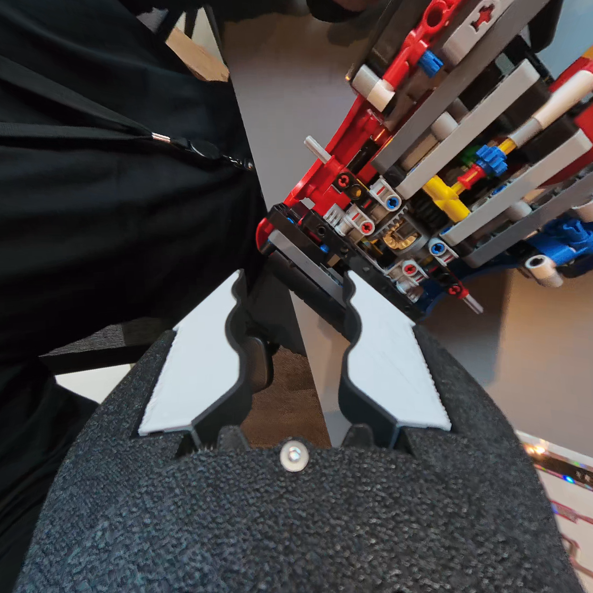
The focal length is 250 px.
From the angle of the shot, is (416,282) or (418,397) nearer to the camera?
(418,397)

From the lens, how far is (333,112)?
0.716 feet

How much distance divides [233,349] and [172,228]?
0.248 m

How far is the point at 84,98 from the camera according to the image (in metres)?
0.224

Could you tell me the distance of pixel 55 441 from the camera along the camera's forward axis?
0.233 metres

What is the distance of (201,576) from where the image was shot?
37mm

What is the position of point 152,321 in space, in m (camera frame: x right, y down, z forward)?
(-0.275, 0.047, 0.476)

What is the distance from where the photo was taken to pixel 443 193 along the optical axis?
0.373 feet

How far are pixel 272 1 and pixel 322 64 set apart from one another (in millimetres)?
106

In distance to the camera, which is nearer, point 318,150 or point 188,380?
point 188,380

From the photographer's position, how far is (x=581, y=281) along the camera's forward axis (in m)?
0.137

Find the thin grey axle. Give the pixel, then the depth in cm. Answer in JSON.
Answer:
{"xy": [317, 150], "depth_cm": 13.1}

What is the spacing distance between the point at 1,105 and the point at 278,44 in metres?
0.244

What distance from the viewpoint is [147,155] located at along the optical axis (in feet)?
0.840

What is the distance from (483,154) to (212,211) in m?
0.272

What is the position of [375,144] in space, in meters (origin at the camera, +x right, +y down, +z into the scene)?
(0.040, -0.077, 0.126)

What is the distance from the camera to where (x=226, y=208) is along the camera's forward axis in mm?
312

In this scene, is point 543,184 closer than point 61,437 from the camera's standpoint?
Yes
